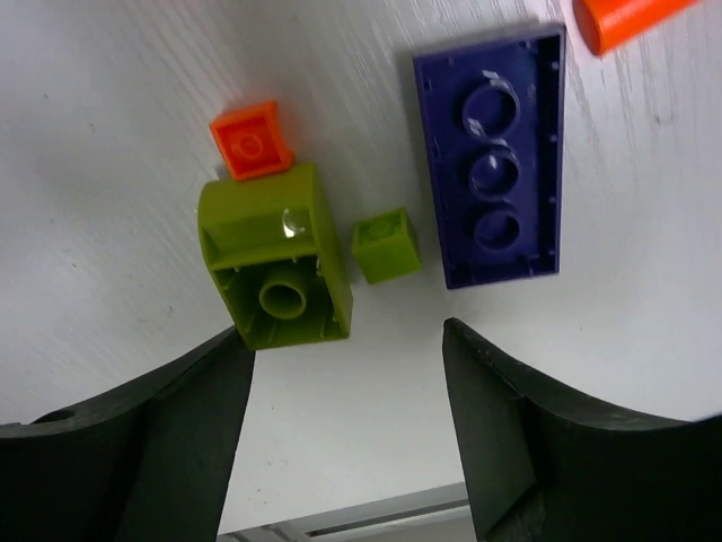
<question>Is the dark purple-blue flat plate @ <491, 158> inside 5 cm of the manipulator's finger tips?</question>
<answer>no</answer>
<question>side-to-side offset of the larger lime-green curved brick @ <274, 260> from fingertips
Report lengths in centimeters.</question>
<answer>1.9 to the left</answer>
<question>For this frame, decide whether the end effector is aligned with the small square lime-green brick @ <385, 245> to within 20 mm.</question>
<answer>no</answer>
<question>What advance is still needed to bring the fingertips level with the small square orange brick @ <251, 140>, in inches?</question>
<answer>0.8</answer>
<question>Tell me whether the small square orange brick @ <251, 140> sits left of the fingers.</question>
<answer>yes</answer>
